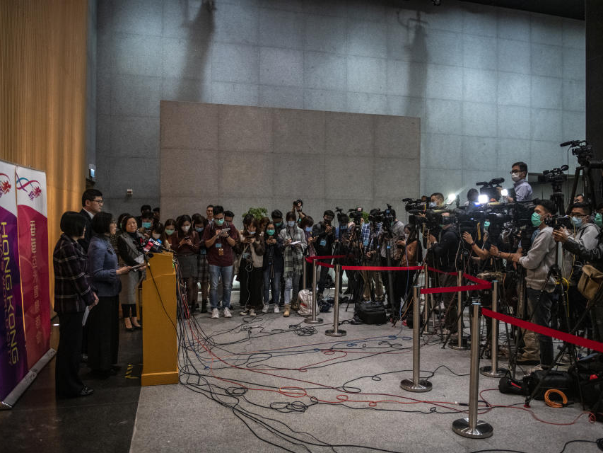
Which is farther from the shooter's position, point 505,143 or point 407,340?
point 505,143

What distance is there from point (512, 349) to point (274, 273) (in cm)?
371

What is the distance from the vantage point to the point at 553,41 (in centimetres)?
1427

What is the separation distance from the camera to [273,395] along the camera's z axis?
12.8ft

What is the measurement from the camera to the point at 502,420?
3380 millimetres

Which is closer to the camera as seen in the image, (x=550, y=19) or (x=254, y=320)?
(x=254, y=320)

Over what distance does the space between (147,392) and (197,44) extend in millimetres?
9823

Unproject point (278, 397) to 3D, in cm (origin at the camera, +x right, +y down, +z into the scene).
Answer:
(-18, 139, 384)

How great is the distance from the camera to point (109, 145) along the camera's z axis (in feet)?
36.9

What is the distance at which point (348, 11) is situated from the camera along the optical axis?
1277 centimetres

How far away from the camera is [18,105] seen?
5189 millimetres

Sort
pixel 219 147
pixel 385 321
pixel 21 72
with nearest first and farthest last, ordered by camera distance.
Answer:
pixel 21 72 < pixel 385 321 < pixel 219 147

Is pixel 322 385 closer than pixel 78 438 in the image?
No

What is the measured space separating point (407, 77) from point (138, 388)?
37.9ft

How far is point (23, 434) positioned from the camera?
322cm

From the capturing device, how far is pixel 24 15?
17.4 feet

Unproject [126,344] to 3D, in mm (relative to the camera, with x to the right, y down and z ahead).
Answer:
(-2083, 1404, 5659)

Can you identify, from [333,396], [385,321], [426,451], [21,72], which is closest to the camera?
[426,451]

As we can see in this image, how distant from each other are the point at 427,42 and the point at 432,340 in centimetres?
1027

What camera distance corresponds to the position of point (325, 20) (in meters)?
12.6

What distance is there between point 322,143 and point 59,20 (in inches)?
205

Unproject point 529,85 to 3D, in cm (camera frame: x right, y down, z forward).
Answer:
(686, -425, 1413)

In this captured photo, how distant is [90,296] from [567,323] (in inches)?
158
